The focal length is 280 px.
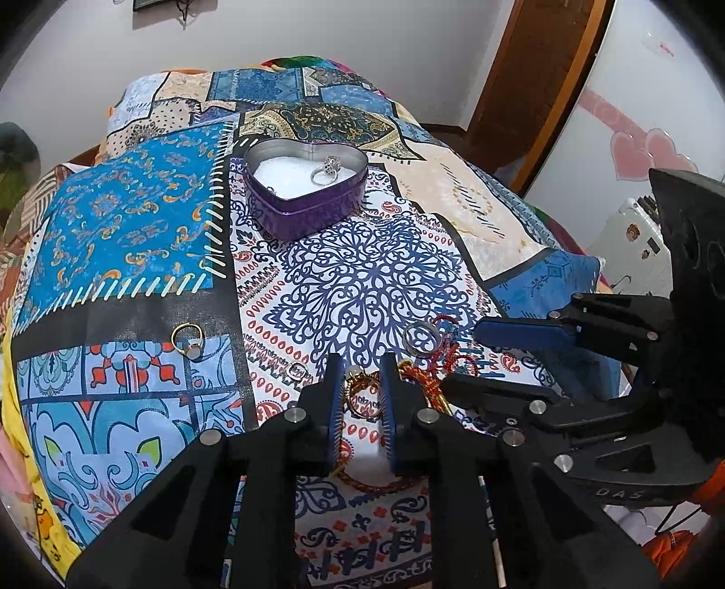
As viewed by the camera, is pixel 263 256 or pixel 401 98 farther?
pixel 401 98

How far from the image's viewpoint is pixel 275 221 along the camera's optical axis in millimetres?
170

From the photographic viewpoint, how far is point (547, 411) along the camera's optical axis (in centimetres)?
8.1

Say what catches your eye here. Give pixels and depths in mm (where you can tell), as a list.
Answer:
- pale stone (188,341): 125 mm
- purple heart-shaped tin (313,206): 170 mm
- patterned cloth (363,272): 160 mm
- red cord bracelet (449,351)
- small silver ring (297,370)
- gold-red cord bracelet (426,385)

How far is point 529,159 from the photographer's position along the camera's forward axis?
39.38 inches

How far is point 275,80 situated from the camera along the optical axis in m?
0.570

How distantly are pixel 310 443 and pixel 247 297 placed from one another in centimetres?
10.8

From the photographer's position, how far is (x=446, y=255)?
192mm

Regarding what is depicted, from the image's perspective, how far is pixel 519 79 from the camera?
1.251m

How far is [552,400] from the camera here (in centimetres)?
8.5

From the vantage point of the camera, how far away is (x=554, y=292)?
0.174 m

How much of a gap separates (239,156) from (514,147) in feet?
6.329

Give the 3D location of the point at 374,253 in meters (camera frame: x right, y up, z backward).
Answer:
(0.007, 0.025, -0.176)

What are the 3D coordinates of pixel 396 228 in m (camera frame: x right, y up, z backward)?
(0.024, 0.046, -0.197)

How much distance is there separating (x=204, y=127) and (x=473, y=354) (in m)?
0.359

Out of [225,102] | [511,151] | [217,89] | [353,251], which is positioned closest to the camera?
[353,251]

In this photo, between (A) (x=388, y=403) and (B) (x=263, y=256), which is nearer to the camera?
(A) (x=388, y=403)

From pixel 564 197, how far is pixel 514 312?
45.68 inches
